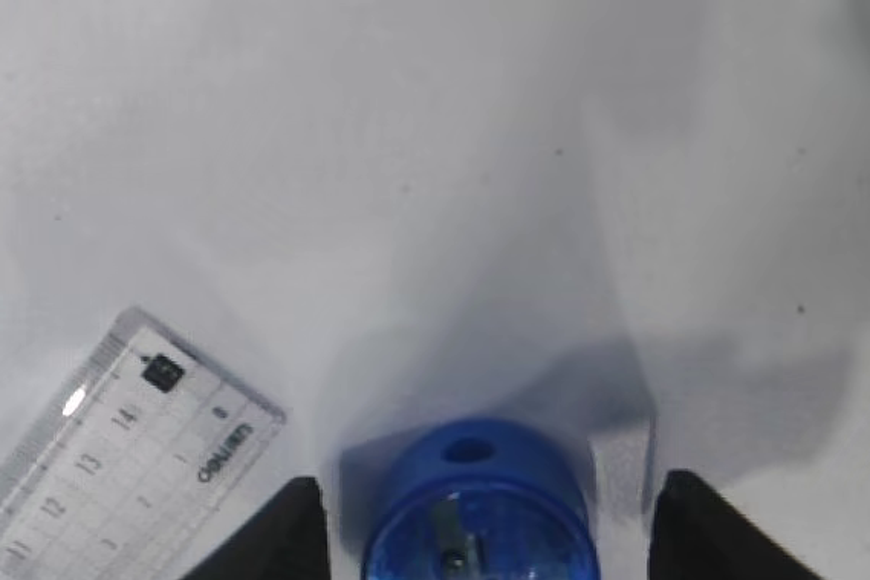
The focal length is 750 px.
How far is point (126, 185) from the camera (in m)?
0.11
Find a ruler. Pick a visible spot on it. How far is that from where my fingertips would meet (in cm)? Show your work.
Where the fingertips would meet: pixel (485, 495), depth ≈ 12.1 cm
Ruler: pixel (138, 450), depth ≈ 12.4 cm
Ahead = object depth - fingertip depth = 12.4 - 12.1 = 0.3 cm
Right of the fingertips ≈ -5.7 cm
Down from the fingertips ≈ -0.7 cm
Distance = √(ahead² + right² + down²) = √(0.3² + (-5.7)² + (-0.7)²) = 5.8 cm
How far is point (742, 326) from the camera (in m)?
0.12
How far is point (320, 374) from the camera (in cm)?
12.0
